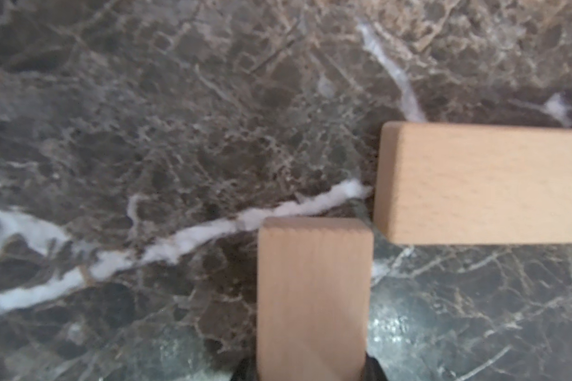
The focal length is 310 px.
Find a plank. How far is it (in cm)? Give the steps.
Location: (472, 183)
Edges: (535, 243), (540, 128)
Apparent size = √((540 − 535)² + (243 − 128)²) = 115 px
Actual size ≈ 2.9 cm
Distance from the camera = focal length × actual size / apparent size = 310 × 2.9 / 115 = 7.8 cm
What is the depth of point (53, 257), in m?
0.083
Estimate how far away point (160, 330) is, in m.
0.091
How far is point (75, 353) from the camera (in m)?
0.090
